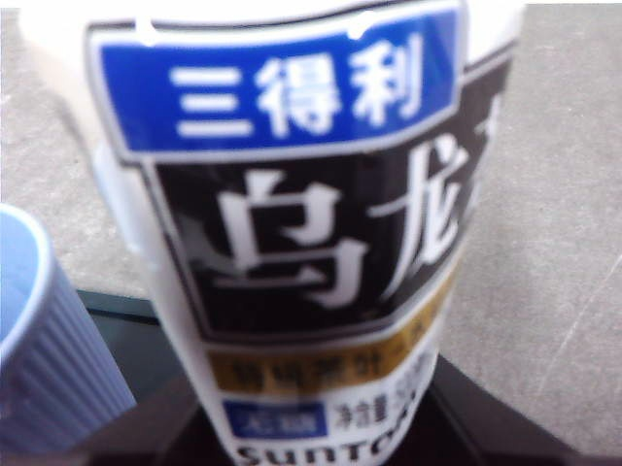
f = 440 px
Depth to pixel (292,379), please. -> 6.3 cm
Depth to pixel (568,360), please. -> 19.9 cm
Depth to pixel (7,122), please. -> 38.5 cm
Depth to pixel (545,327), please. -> 21.2 cm
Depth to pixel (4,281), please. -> 13.4 cm
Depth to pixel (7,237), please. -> 12.6 cm
